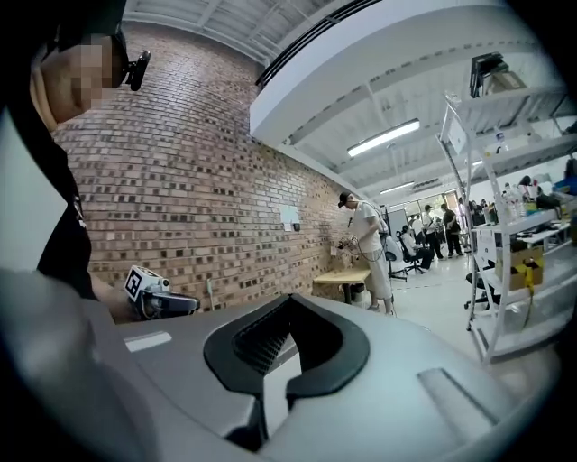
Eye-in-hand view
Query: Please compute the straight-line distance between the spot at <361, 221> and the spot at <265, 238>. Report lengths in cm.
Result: ~124.2 centimeters
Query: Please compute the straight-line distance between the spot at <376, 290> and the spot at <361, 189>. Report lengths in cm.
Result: ~360.4 centimeters
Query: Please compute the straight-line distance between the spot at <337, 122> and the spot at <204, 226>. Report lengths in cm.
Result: ~228.4 centimeters
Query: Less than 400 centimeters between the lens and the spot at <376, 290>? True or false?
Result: True
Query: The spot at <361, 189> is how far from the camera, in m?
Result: ~4.135 meters
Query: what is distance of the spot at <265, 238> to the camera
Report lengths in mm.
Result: ~1282 millimeters
